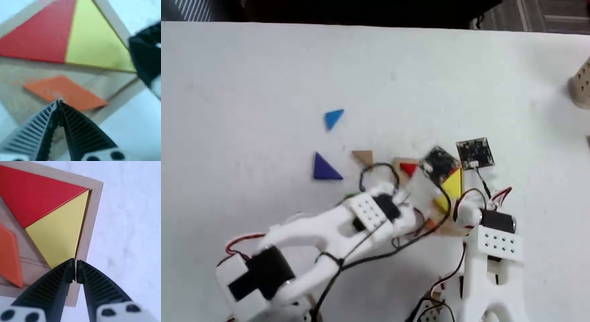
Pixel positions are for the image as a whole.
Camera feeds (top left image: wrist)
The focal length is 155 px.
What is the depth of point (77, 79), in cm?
14.0
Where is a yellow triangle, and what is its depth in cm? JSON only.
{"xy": [96, 40], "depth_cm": 13.4}
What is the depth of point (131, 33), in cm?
14.4
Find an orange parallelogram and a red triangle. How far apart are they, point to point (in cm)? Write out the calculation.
Orange parallelogram: pixel (65, 92), depth ~ 13.8 cm
Red triangle: pixel (37, 34), depth ~ 13.1 cm
Difference across the image ~ 5.5 cm
Depth difference = 13.8 - 13.1 = 0.7 cm
Total distance = sqrt(difference across the image**2 + depth difference**2) = sqrt(5.5**2 + 0.7**2) = 5.5 cm
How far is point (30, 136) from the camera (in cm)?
8.9
